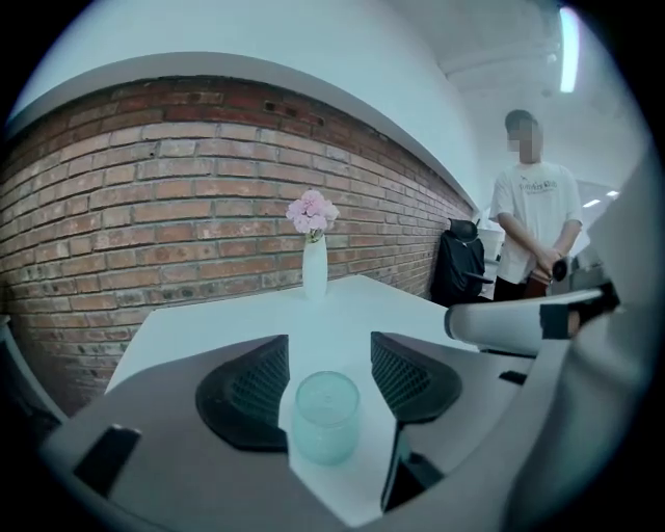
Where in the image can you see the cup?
(326, 418)

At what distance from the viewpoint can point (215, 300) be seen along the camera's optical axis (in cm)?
41.0

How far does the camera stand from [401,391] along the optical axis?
6.2 cm

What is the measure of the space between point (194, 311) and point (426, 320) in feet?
2.078

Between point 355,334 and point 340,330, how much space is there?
3.6 cm

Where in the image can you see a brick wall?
(156,207)

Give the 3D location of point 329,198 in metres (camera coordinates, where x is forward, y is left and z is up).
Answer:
(0.566, 0.004, 0.237)

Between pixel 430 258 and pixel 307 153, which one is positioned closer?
pixel 307 153

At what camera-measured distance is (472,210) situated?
2009mm

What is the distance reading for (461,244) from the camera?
1145mm

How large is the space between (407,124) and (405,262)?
2.527 feet

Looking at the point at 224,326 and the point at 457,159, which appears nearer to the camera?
the point at 224,326

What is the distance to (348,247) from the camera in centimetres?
66.1

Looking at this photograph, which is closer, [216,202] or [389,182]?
[216,202]

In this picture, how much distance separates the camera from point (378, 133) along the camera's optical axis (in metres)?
0.627

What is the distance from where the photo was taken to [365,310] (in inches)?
16.78

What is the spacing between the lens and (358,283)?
0.624 metres

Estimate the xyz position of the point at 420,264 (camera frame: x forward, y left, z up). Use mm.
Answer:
(1087, -673, -21)

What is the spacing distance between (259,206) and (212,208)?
0.135m
